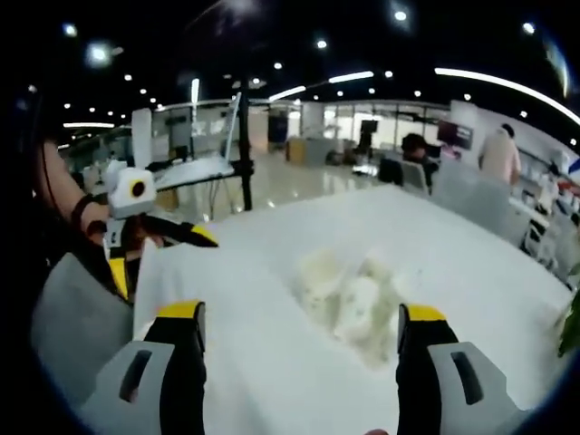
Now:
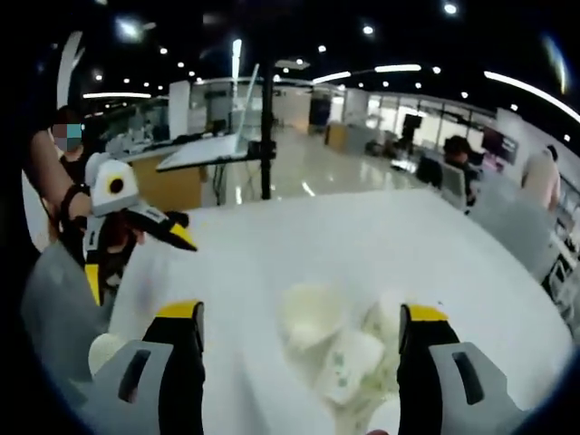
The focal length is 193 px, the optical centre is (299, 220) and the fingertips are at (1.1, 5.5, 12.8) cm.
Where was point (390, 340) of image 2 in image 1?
[382, 280]
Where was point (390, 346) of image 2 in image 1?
[383, 285]
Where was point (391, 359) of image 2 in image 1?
[387, 292]
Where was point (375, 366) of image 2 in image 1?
[378, 300]
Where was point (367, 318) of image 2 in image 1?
[361, 270]
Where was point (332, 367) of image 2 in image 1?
[345, 304]
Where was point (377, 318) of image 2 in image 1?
[369, 266]
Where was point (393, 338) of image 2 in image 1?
[384, 278]
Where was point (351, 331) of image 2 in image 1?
[352, 279]
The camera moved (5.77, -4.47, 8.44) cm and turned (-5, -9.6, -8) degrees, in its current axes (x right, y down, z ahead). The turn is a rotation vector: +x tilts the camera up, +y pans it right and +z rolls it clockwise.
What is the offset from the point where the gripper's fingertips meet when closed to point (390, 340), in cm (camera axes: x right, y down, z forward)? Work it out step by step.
Same point in image 1: (382, 280)
Lens distortion: too large to triangulate
Depth ≈ 16.6 cm
Right of the camera ≈ 10.1 cm
Down from the camera ≈ 13.3 cm
Offset = (right, down, depth) - fingertips = (10.1, 13.3, 16.6) - (1.1, 5.5, 12.8) = (9.0, 7.8, 3.8) cm
Between the fingers? no
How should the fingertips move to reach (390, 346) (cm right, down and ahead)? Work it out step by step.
Same point in image 1: (383, 285)
Lens distortion: too large to triangulate
Depth ≈ 16.1 cm
Right of the camera ≈ 10.0 cm
Down from the camera ≈ 13.9 cm
Offset = (right, down, depth) - fingertips = (10.0, 13.9, 16.1) - (1.1, 5.5, 12.8) = (8.9, 8.4, 3.3) cm
Between the fingers? no
